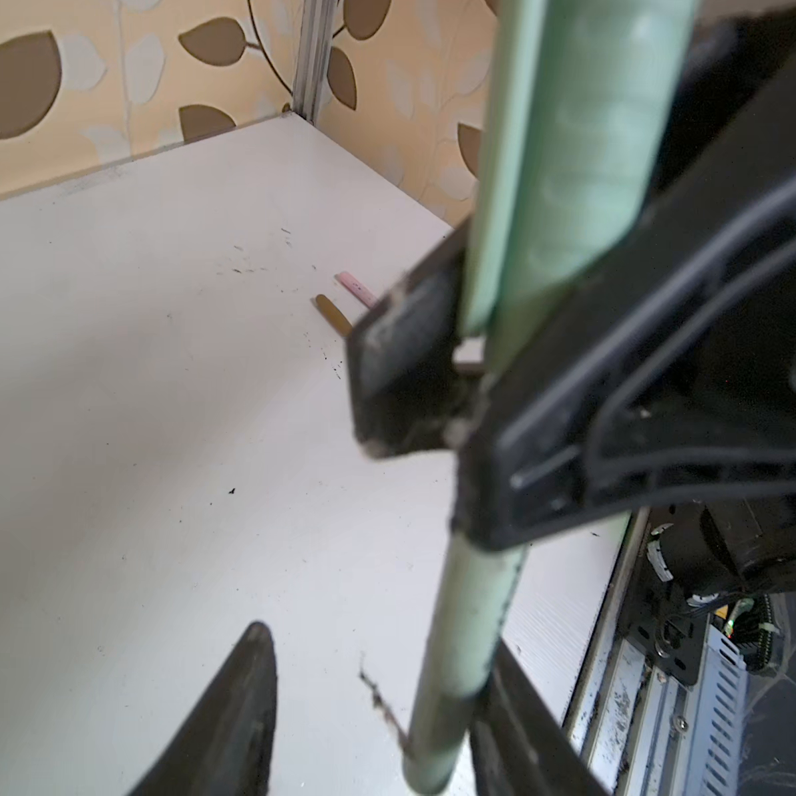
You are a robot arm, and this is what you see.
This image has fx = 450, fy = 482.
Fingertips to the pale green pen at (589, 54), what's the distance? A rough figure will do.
Approximately 0.10 m.
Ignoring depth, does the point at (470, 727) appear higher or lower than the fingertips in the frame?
Lower.
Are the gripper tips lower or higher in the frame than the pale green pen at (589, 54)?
Lower.
